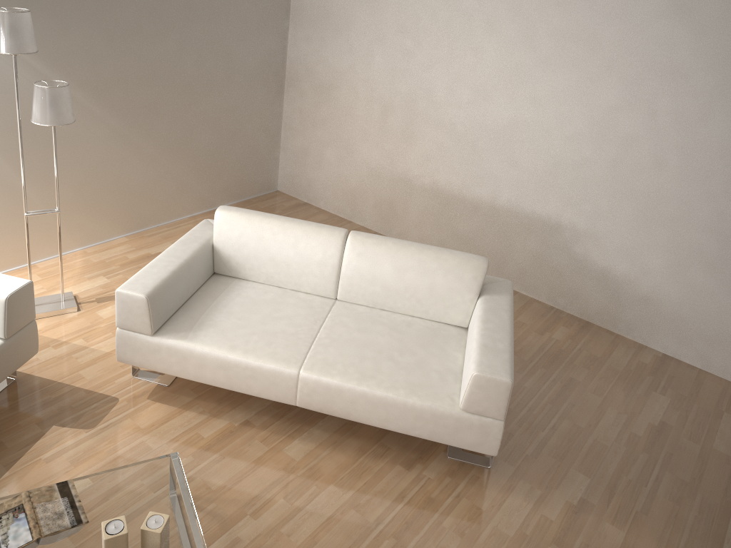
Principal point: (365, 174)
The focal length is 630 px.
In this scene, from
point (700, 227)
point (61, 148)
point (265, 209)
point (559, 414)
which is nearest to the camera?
point (559, 414)

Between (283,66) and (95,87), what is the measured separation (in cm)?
169

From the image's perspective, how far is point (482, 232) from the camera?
447 cm

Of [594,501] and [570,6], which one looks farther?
[570,6]

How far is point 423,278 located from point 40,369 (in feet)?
6.38

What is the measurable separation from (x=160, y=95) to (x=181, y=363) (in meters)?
2.21

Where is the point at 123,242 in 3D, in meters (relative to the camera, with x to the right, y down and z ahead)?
(-1.71, 0.48, 4.42)

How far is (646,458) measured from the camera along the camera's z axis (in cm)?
298

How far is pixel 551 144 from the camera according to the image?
403cm

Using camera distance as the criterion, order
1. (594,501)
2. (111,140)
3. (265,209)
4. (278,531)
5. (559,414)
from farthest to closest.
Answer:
1. (265,209)
2. (111,140)
3. (559,414)
4. (594,501)
5. (278,531)

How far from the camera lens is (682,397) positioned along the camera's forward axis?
136 inches

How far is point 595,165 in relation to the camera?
3.89 m

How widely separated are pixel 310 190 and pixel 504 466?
307cm

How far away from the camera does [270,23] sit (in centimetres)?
504

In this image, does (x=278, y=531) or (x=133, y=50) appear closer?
(x=278, y=531)

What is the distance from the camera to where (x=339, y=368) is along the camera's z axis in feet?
8.96

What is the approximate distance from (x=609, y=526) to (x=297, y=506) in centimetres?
129

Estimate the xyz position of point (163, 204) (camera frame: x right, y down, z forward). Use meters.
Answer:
(-1.52, 0.23, 4.70)

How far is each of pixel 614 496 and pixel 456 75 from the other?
269 centimetres

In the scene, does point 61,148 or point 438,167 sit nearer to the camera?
point 61,148

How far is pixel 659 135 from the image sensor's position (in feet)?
11.9

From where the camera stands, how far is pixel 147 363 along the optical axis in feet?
9.40

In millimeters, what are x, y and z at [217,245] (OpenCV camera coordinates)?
(-789, 383, 3331)
